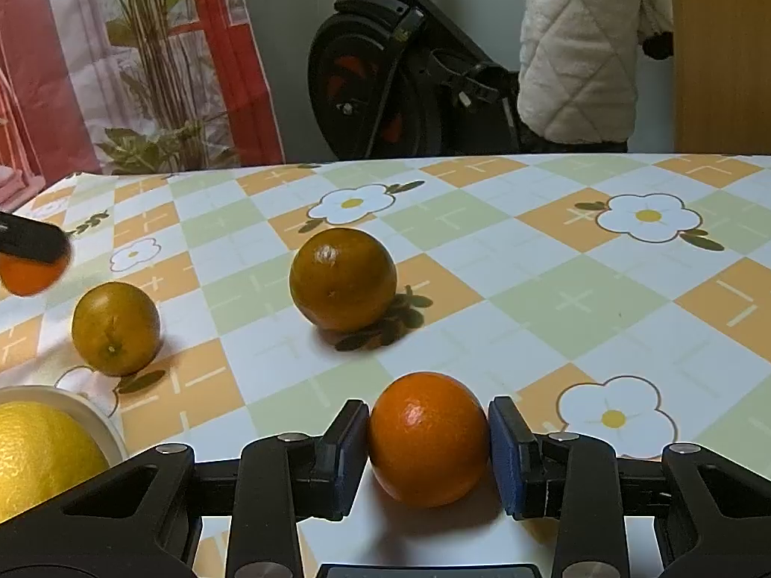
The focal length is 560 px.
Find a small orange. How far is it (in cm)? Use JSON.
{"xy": [426, 432], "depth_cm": 12.8}
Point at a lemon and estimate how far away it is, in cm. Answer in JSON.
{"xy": [25, 453], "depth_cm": 12.3}
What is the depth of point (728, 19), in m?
0.399
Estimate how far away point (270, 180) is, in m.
0.416
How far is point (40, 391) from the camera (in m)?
0.188
